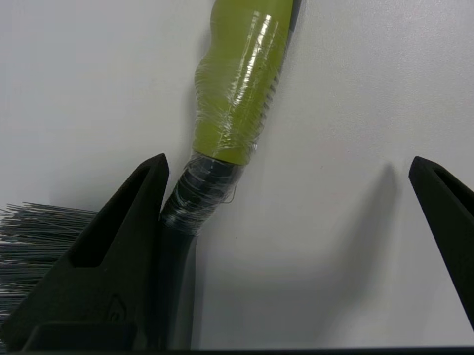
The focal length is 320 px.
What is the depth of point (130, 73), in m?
0.139
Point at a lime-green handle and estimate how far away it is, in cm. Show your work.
Pixel: (239, 64)
Opposite edges: (199, 65), (275, 85)
Apparent size = √((275 − 199)² + (85 − 65)²) = 79 px
Actual size ≈ 2.7 cm
Distance from the camera = focal length × actual size / apparent size = 320 × 2.7 / 79 = 10.9 cm
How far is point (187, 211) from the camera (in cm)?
10.8
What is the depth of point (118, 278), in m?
0.075
